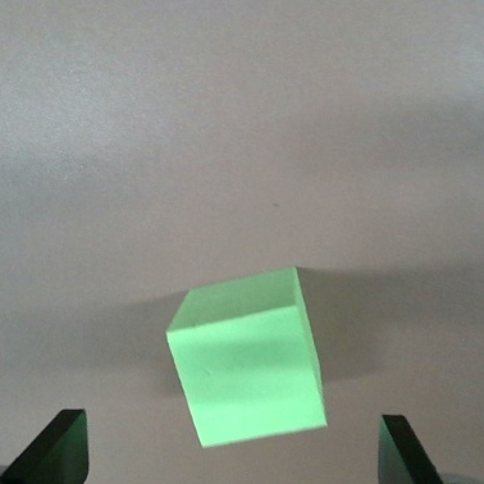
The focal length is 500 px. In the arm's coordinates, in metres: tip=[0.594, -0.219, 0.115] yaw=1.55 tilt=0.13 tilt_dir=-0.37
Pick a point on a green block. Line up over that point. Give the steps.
Green block: at (240, 336)
Going straight down, the gripper lands at: (248, 361)
Error right in the image: about -0.004 m
Error up in the image: about 0.012 m
Image right, in the arm's axes = (cos(yaw), sin(yaw)) = (cos(1.55), sin(1.55)) = (0.021, 1.000)
Image up, in the arm's axes = (-sin(yaw), cos(yaw)) = (-1.000, 0.021)
Move = error right * image right + error up * image up = -0.004 * (0.021, 1.000) + 0.012 * (-1.000, 0.021) = (-0.012, -0.004) m
Target = tip + move = (0.594, -0.219) + (-0.012, -0.004) = (0.582, -0.223) m
Distance to move = sqrt((-0.012)^2 + (-0.004)^2) = 0.013 m
Lined up to begin with (within 0.02 m)? 0.013 < 0.02, so yes
